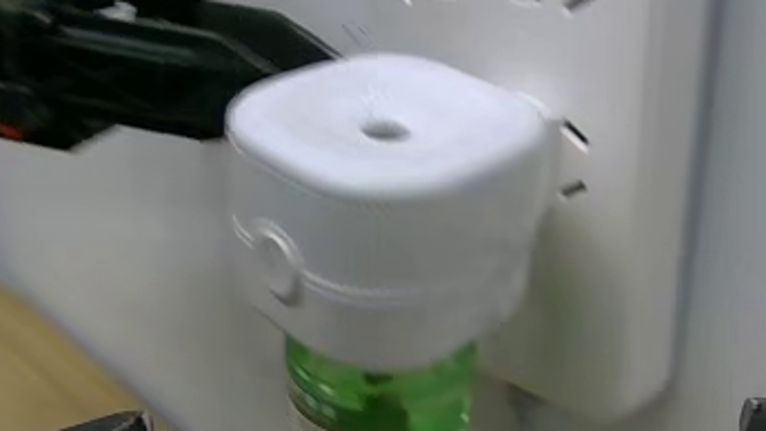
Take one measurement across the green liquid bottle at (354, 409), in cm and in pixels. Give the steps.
Actual size ~ 3.9 cm
Endpoints: (291, 407), (467, 413)
Size in pixels = sqrt((467 - 291)**2 + (413 - 407)**2) = 176 px
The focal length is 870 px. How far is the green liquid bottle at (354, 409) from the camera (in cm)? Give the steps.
Distance = focal length * actual size / size in pixels = 870 * 3.9 / 176 = 19.3 cm
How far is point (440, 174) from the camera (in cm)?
14.9
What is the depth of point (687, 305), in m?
0.208
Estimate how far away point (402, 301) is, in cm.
15.6
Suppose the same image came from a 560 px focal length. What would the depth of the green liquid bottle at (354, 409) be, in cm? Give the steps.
Distance = focal length * actual size / size in pixels = 560 * 3.9 / 176 = 12.4 cm
